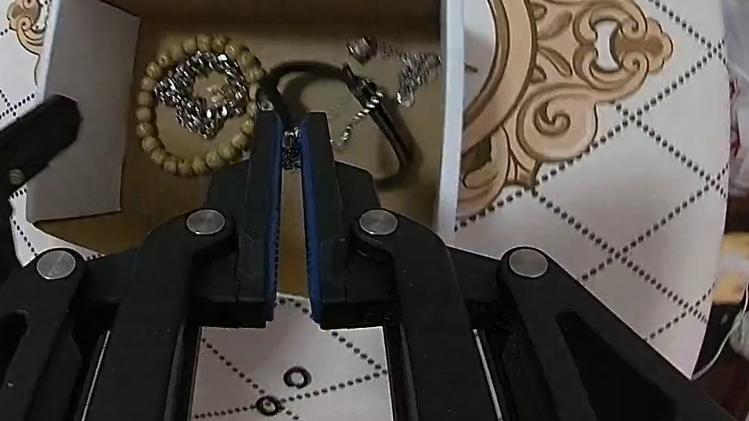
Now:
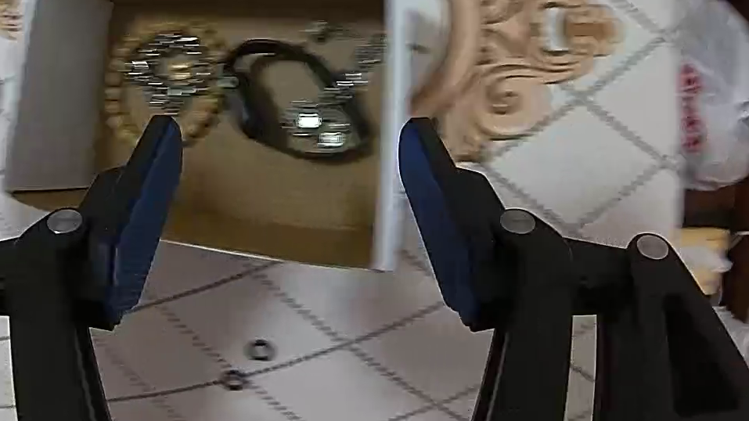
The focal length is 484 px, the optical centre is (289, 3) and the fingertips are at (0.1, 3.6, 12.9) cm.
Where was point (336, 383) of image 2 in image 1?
[371, 409]
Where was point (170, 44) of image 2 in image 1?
[202, 63]
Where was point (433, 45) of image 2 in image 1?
[481, 65]
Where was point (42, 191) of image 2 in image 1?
[68, 218]
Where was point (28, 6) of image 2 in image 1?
[51, 20]
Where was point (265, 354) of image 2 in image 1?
[300, 381]
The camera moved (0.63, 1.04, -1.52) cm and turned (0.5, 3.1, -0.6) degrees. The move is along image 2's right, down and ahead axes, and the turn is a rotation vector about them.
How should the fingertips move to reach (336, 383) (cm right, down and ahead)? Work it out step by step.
Same point in image 1: (371, 409)
Lens distortion: too large to triangulate
Estimated depth ≈ 19.4 cm
Right of the camera ≈ 2.5 cm
Down from the camera ≈ 19.8 cm
Offset = (right, down, depth) - fingertips = (2.5, 19.8, 19.4) - (0.1, 3.6, 12.9) = (2.4, 16.2, 6.5) cm
Between the fingers? no
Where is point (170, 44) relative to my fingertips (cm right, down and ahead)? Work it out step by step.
Same point in image 1: (202, 63)
Lens distortion: small
With the camera's turn undone = (202, 63) rotated by (-0.5, -3.1, 0.6) degrees = (174, 67)
Shift in y = 67 - 44 = 23 px
Pixels from centre = 67 - 3 = 64 px
Depth = (focal length · move down - pixels from centre · move ahead) / shift = (484 · 1.04 - 64 · (-1.52)) / 23 = (503.36 - (-97.28)) / 23 = 600.64 / 23 = 26.1 cm
Right of the camera ≈ -6.6 cm
Down from the camera ≈ 2.2 cm
Offset = (right, down, depth) - fingertips = (-6.6, 2.2, 26.1) - (0.1, 3.6, 12.9) = (-6.7, -1.4, 13.2) cm
Between the fingers? no
